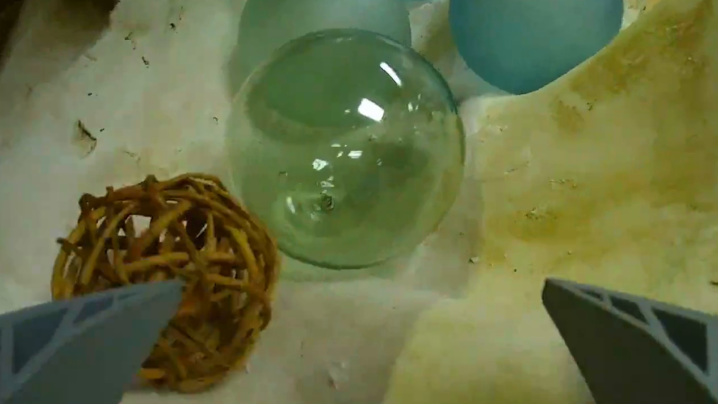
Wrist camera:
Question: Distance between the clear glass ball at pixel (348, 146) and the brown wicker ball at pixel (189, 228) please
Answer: Measured point to point, the clear glass ball at pixel (348, 146) and the brown wicker ball at pixel (189, 228) are 7.0 cm apart.

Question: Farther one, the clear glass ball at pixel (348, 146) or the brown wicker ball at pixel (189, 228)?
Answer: Between the clear glass ball at pixel (348, 146) and the brown wicker ball at pixel (189, 228), the object deeper in the scene is the clear glass ball.

